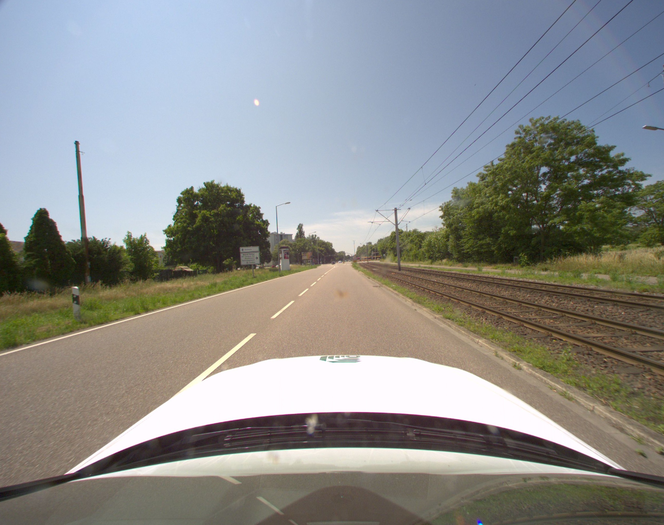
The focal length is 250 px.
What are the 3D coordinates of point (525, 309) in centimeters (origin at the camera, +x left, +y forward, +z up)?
(-518, 681, -132)

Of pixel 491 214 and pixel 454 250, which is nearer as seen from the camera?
pixel 491 214

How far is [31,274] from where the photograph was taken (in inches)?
555

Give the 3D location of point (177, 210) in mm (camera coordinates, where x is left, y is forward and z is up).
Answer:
(24138, 37591, 7508)

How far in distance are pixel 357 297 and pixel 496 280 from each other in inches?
340

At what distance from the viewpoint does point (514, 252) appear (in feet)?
80.2

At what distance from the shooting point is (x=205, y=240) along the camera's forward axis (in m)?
36.1

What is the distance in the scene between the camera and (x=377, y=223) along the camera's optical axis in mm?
29149

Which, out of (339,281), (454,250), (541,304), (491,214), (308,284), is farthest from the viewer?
(454,250)

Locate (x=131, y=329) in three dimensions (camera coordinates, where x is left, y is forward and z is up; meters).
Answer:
(4.97, 6.02, -1.64)

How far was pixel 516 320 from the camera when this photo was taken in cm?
562

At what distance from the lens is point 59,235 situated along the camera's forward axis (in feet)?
50.9

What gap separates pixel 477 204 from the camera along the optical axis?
88.4 feet

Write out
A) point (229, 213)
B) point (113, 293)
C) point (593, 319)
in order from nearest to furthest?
1. point (593, 319)
2. point (113, 293)
3. point (229, 213)

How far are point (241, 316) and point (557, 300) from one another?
9341mm

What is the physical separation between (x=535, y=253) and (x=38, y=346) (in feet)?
98.3

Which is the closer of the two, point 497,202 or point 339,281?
point 339,281

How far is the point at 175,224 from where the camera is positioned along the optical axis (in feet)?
130

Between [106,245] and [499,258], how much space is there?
1445 inches

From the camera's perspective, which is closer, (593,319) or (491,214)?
(593,319)

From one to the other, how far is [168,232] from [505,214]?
141 ft

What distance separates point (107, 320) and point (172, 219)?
112 ft

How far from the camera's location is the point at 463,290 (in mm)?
11019
